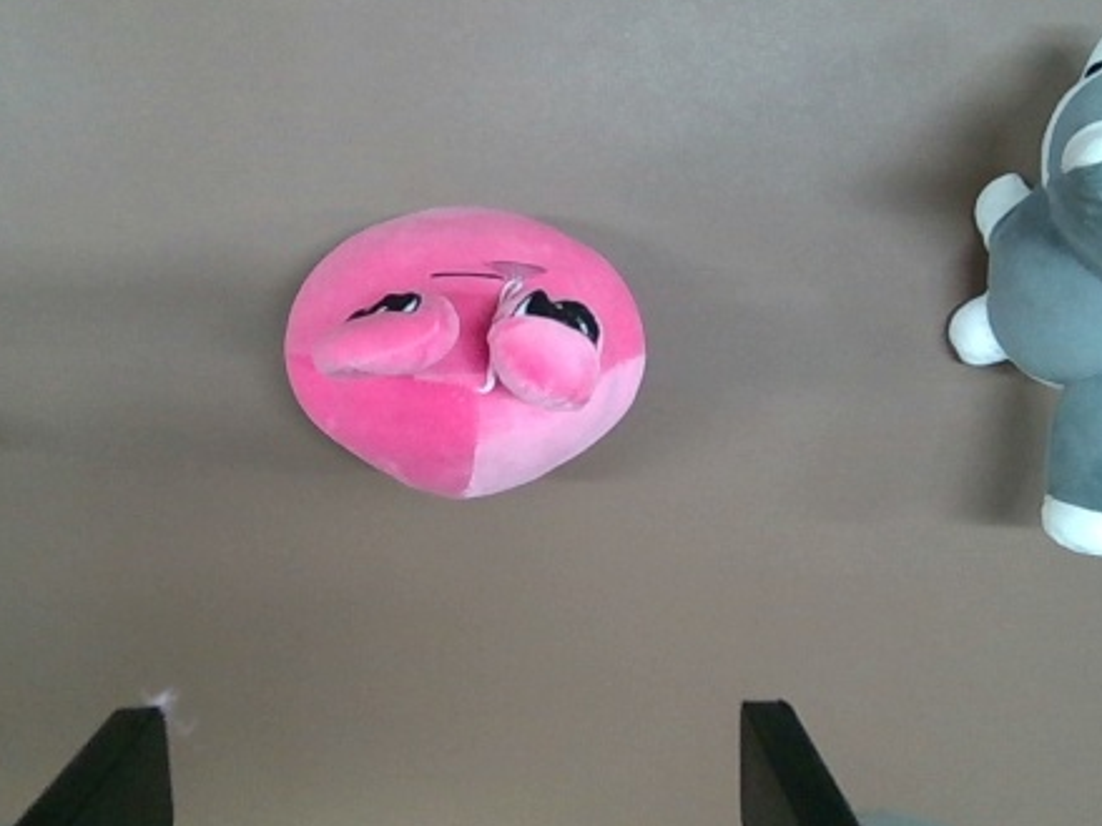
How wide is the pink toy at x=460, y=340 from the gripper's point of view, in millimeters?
About 186 millimeters
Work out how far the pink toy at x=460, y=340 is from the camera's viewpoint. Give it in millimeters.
About 424 millimeters
